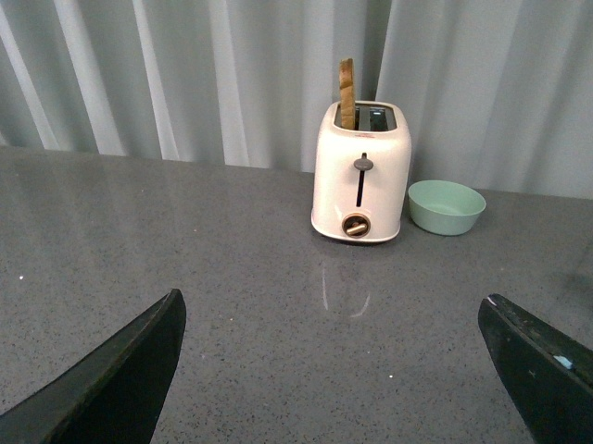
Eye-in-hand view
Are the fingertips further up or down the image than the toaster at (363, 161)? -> Down
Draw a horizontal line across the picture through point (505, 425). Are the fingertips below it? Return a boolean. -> False
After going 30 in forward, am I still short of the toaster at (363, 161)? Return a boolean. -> False
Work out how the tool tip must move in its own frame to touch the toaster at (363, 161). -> Right 2.9 in / down 3.5 in / forward 14.1 in
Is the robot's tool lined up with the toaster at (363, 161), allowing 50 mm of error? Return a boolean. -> False
